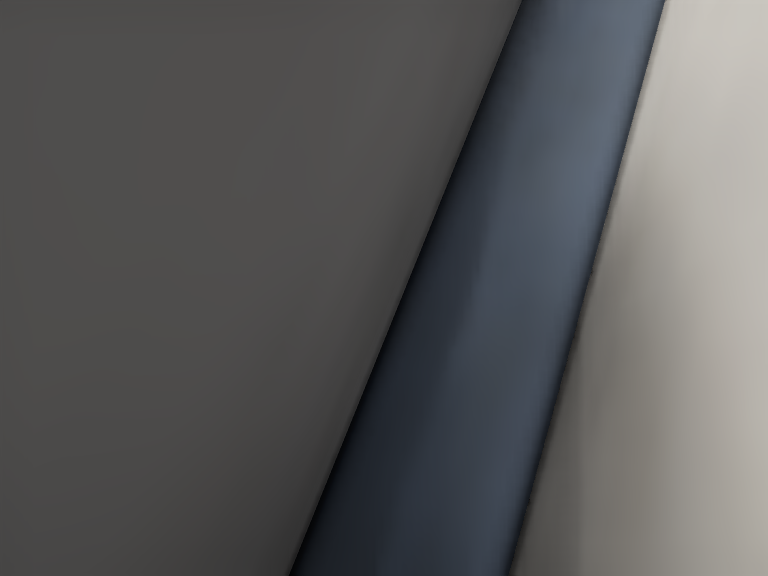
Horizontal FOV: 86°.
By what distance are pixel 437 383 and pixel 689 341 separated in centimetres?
40.7

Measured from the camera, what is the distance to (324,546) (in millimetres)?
633

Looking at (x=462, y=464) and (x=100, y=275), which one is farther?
(x=462, y=464)

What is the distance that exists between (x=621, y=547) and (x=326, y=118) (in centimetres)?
40.0

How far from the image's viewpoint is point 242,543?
1.240 ft

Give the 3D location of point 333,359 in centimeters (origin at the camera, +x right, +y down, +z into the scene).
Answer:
(-5.7, 8.0, 46.1)

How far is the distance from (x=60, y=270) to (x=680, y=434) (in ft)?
1.277

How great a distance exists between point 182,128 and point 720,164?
1.539 ft

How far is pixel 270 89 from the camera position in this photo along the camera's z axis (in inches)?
7.81

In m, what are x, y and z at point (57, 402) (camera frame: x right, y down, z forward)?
(-0.115, 0.040, 0.145)

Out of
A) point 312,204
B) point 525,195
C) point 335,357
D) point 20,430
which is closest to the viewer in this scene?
point 20,430

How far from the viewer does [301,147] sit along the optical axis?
9.59 inches

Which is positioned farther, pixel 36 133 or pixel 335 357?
pixel 335 357

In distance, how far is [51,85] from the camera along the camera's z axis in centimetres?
11.1

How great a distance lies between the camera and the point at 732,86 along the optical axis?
427mm

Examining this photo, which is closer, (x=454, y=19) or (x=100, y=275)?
(x=100, y=275)

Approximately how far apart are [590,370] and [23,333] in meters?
0.588

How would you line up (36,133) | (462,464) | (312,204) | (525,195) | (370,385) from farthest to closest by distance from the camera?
(525,195)
(370,385)
(462,464)
(312,204)
(36,133)

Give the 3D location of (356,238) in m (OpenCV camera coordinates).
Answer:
(-0.027, -0.048, 0.396)

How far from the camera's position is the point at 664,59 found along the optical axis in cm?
74.0

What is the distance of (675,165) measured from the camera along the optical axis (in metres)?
0.508

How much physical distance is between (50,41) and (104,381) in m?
0.117

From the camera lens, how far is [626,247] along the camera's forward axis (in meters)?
0.585
